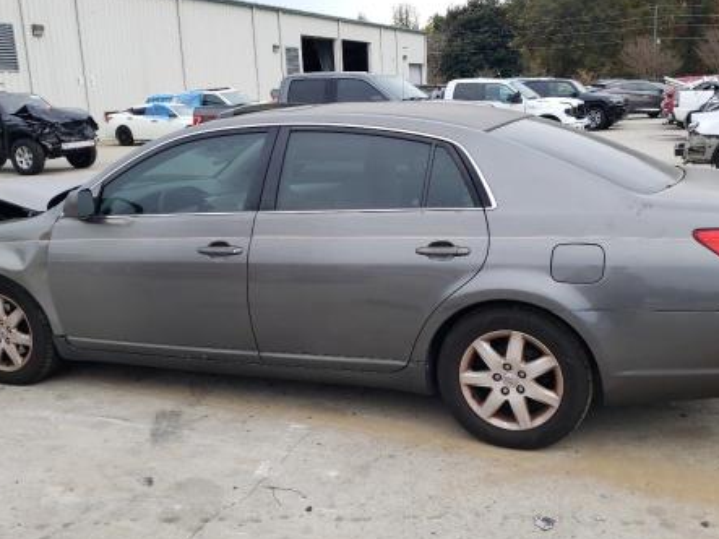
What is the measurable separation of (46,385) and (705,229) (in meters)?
3.72

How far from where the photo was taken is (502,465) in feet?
12.6

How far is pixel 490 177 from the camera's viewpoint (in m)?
3.96

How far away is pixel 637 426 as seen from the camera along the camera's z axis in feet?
13.9

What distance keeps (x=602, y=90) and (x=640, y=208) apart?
33.0 meters

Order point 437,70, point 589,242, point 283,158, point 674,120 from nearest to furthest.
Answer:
point 589,242
point 283,158
point 674,120
point 437,70

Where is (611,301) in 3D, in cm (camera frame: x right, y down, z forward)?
(107, 13, 365)

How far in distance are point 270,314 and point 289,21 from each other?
127ft

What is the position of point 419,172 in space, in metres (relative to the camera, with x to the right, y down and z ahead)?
(0.28, -0.45, 4.10)

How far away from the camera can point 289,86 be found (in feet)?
49.7

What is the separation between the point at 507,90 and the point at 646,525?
64.3 feet

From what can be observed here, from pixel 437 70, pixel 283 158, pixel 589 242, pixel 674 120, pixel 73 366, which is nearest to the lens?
pixel 589 242

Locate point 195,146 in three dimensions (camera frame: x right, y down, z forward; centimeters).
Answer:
(-86, -64, 461)

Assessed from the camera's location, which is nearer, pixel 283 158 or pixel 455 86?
pixel 283 158

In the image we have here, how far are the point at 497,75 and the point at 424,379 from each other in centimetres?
6709

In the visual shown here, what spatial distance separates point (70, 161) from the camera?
1859cm

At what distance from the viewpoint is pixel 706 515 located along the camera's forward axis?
3363mm

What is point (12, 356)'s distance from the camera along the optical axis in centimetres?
510

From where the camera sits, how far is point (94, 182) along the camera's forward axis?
4.83m

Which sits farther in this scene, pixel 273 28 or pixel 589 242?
pixel 273 28

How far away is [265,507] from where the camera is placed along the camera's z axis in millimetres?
3591

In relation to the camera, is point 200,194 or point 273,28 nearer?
point 200,194

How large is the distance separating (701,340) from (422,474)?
1.33m
